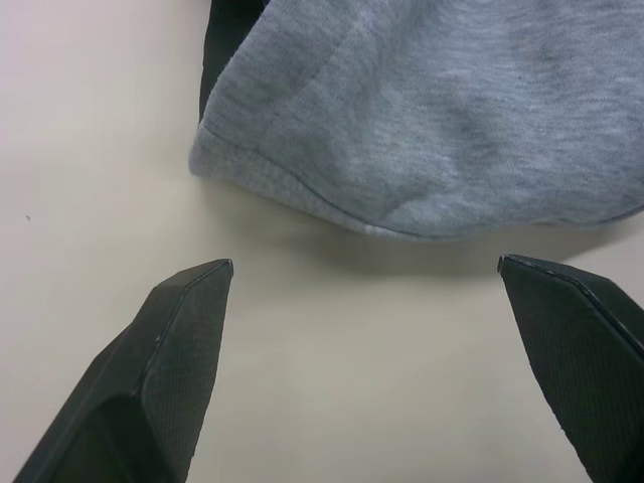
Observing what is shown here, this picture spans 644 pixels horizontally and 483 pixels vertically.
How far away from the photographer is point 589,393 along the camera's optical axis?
6.9cm

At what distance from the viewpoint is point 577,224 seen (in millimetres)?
132

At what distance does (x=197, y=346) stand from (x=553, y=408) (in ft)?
0.235

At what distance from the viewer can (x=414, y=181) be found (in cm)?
12.0

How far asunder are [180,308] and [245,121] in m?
0.059

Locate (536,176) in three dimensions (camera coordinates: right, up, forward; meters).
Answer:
(0.066, 0.020, 0.120)

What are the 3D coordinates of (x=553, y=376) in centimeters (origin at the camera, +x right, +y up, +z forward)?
(4.7, -2.7, 7.9)

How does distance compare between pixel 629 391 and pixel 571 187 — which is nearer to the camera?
pixel 629 391

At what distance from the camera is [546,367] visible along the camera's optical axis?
0.081m

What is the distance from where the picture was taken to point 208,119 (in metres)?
0.110

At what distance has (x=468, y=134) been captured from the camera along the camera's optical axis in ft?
0.405

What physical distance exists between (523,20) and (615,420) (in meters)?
0.129

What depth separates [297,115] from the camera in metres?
0.105

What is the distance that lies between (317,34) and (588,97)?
9.2 cm

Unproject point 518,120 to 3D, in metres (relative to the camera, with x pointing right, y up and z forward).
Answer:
(0.062, 0.039, 0.125)

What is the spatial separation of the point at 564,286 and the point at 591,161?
66 mm

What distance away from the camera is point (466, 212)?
12.2cm

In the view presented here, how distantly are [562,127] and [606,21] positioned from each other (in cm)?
4.2

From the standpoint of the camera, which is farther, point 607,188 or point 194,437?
point 607,188

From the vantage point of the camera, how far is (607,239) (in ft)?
0.481

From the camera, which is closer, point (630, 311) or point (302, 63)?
point (630, 311)
